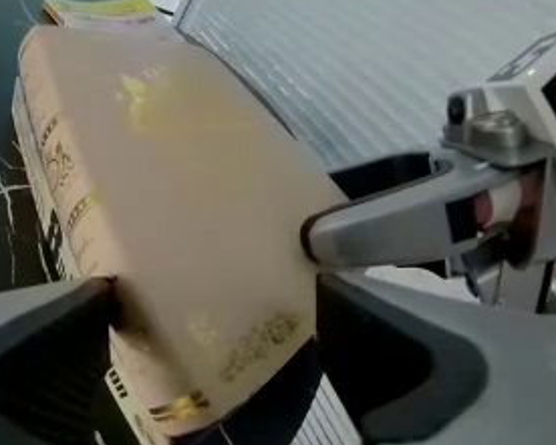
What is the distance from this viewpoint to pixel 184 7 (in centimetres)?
64.8

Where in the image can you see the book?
(158, 192)

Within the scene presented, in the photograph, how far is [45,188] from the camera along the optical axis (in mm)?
135

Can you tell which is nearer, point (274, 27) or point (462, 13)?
point (462, 13)

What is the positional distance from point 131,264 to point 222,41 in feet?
2.158

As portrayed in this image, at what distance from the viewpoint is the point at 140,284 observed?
98 mm

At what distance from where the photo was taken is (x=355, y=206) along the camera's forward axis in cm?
13.8

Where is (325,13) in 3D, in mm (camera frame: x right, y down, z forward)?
(94, -343, 429)

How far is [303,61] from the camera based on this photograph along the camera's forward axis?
476mm

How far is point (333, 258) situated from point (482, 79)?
13.46 inches

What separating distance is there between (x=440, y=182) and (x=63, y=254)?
0.601 ft

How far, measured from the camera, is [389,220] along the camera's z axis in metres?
0.127

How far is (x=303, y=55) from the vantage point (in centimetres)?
47.2

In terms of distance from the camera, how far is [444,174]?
0.142m

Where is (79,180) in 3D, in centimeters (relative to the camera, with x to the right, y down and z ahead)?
(-7.6, -1.3, 10.0)

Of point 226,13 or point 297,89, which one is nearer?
point 297,89

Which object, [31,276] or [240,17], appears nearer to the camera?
[31,276]

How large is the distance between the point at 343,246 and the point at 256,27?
22.19 inches
